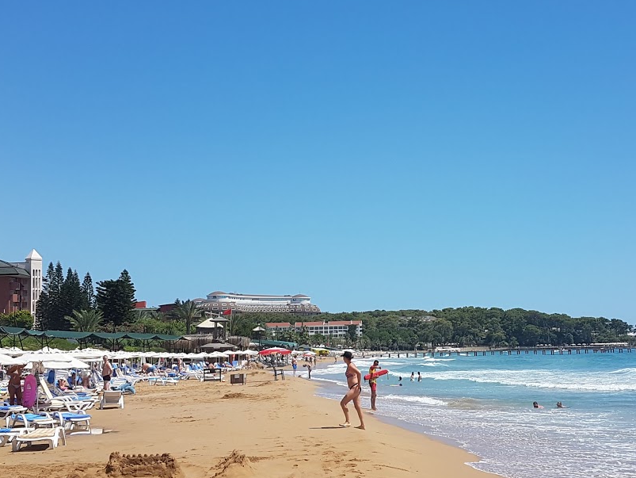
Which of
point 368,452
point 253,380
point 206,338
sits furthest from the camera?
point 206,338

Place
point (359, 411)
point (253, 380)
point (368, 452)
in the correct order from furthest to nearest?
point (253, 380) > point (359, 411) > point (368, 452)

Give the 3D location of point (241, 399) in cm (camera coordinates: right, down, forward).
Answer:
(-242, 519, 2741)

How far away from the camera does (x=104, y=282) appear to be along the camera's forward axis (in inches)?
3102

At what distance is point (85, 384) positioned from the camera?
31.6 meters

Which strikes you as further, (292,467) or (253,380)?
(253,380)

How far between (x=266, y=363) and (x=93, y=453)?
62.5 m

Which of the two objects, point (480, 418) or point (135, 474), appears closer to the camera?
point (135, 474)

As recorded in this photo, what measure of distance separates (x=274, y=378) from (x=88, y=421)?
33146mm

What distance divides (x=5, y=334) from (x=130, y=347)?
21.2 metres

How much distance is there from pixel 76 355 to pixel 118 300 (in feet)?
180

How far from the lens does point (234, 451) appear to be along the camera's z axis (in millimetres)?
11427

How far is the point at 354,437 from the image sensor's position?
14031mm

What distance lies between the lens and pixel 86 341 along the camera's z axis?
180ft

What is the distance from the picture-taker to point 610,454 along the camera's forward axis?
13919 millimetres

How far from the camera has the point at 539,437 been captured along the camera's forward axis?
16.8m

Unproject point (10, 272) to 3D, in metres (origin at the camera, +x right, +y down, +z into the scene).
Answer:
(-25.21, 2.76, 70.86)

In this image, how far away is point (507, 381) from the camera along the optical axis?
150 ft

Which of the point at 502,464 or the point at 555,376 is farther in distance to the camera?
the point at 555,376

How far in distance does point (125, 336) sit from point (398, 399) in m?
28.2

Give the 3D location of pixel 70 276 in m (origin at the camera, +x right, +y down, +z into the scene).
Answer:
(-23.07, 3.52, 80.41)

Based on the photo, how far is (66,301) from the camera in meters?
74.2

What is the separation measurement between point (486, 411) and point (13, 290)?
56.1 meters
